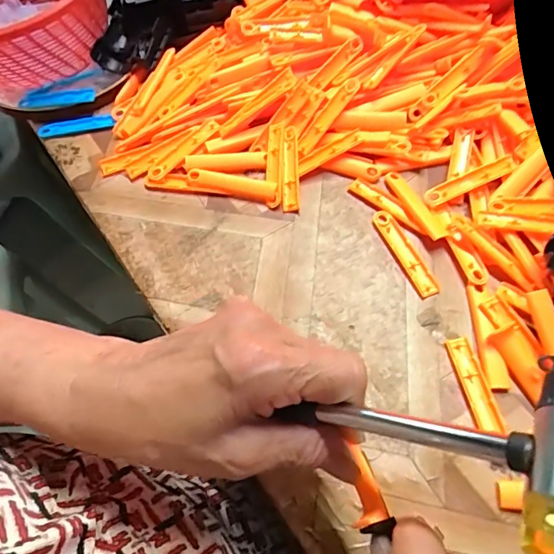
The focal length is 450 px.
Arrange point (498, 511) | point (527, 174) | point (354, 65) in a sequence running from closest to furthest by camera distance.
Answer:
point (498, 511) → point (527, 174) → point (354, 65)

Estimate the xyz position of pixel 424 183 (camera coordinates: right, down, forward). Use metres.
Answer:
(0.121, -0.076, 0.368)

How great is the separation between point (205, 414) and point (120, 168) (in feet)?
0.917

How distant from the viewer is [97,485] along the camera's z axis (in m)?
0.252

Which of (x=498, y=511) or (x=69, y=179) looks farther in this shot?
(x=69, y=179)

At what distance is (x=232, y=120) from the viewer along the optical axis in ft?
1.283

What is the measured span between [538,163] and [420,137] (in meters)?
0.089

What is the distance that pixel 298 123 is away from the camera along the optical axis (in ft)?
1.246

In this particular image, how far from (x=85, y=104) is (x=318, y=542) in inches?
15.89

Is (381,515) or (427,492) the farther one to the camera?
(427,492)

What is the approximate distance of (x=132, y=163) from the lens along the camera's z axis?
0.390 metres

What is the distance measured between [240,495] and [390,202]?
25.0cm

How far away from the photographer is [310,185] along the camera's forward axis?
1.217ft

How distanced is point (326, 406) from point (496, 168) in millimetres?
251

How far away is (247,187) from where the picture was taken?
1.213 feet

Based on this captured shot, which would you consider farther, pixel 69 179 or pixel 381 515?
pixel 69 179

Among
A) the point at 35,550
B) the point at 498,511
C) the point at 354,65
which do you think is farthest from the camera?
the point at 354,65

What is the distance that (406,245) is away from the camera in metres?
0.332

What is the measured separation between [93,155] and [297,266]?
8.58 inches

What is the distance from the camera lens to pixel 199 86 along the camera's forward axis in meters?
0.401

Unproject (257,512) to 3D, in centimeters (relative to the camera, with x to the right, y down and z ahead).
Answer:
(-1.4, 17.1, 32.7)

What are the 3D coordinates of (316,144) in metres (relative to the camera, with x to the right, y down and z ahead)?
(0.033, -0.110, 0.374)

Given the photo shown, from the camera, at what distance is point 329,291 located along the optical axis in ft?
1.054
